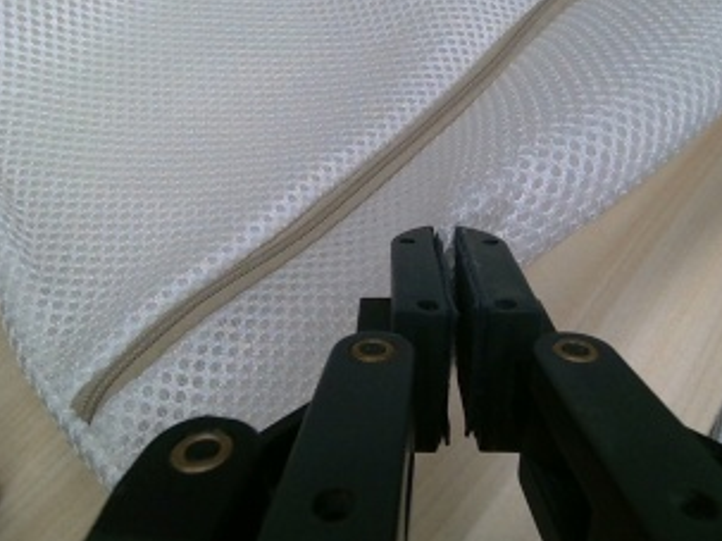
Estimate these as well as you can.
Prompt: Which is more close to camera, the surface at [36, 532] or the surface at [496, 325]? Answer in a sentence.
Response: In this photo, of the surface at [36, 532] and the surface at [496, 325], the one closer to the camera is the surface at [496, 325].

Prompt: Which is more close to camera, the surface at [115, 137] or the surface at [680, 358]? Answer in a sentence.
Response: In this photo, of the surface at [115, 137] and the surface at [680, 358], the one closer to the camera is the surface at [680, 358].

Prompt: Which is more close to camera, the surface at [706, 389] or the surface at [615, 129]? Answer in a sentence.
Response: In this photo, of the surface at [706, 389] and the surface at [615, 129], the one closer to the camera is the surface at [615, 129].

